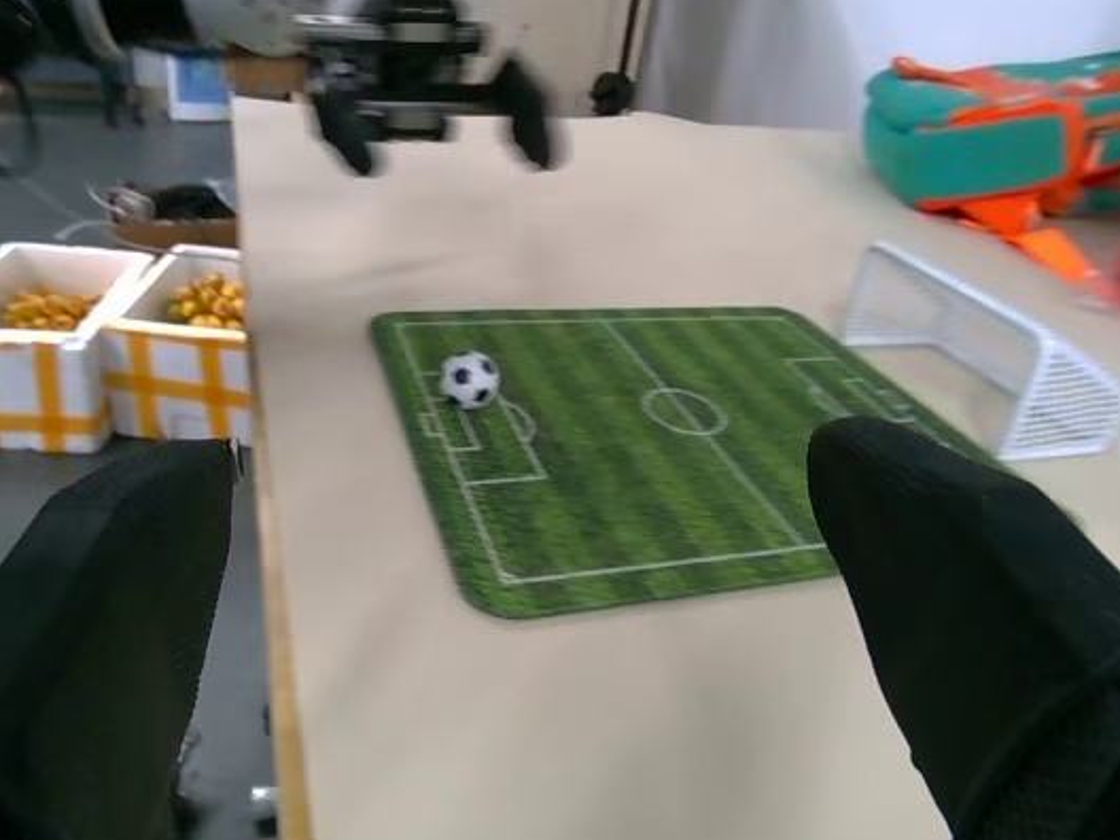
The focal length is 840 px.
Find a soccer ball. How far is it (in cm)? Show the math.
Position in the image: (471, 380)
Edge pixels: (442, 380), (499, 380)
Span in the image = 499 - 442 = 57 px
Real span ≈ 2.2 cm
Depth = focal length × real span / span in the image = 840 × 2.2 / 57 = 32.4 cm
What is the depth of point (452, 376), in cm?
32.2
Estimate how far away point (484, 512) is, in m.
0.27
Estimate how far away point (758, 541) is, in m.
0.27
